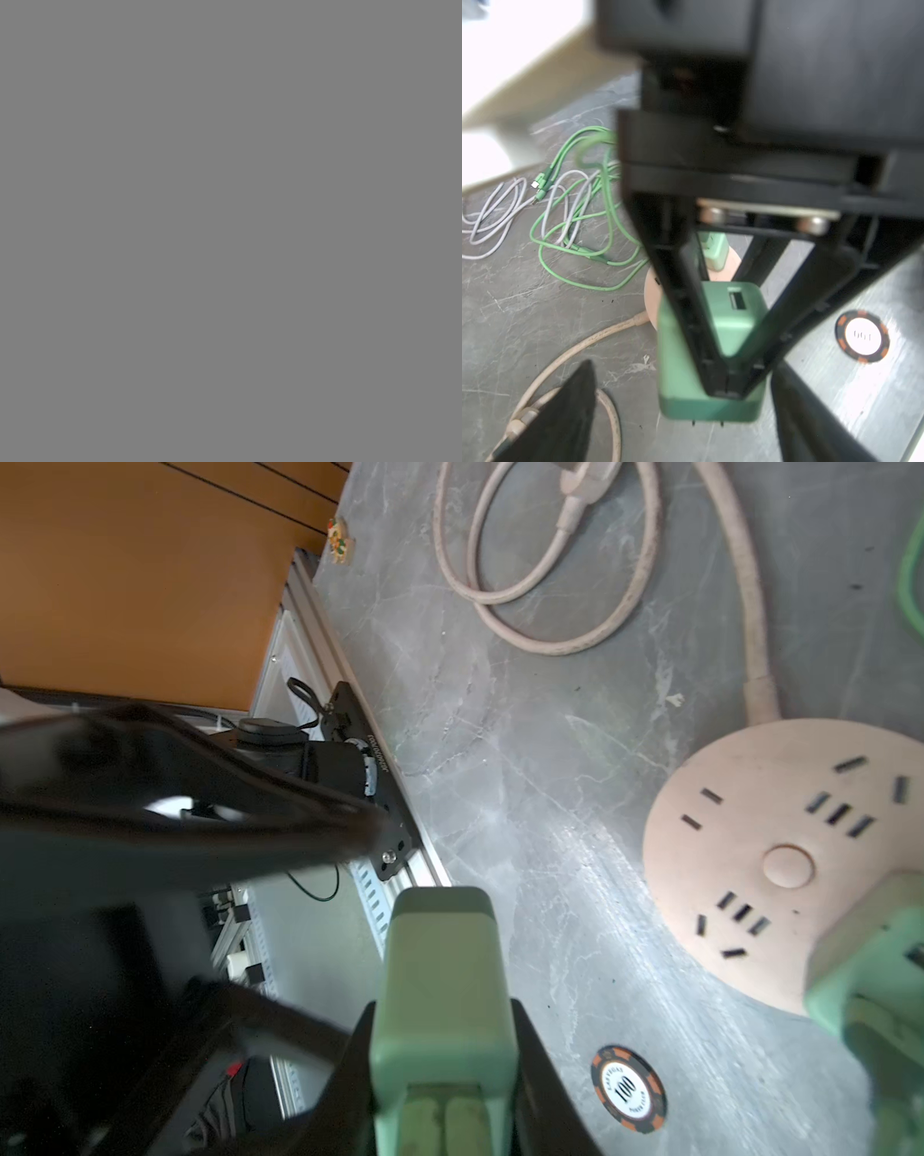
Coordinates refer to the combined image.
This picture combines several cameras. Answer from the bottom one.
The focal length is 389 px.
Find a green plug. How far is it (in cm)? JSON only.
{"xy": [444, 973], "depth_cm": 7.8}
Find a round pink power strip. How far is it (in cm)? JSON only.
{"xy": [775, 870], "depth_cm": 14.4}
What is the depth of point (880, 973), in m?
0.096
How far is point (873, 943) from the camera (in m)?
0.097
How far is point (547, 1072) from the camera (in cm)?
7.0
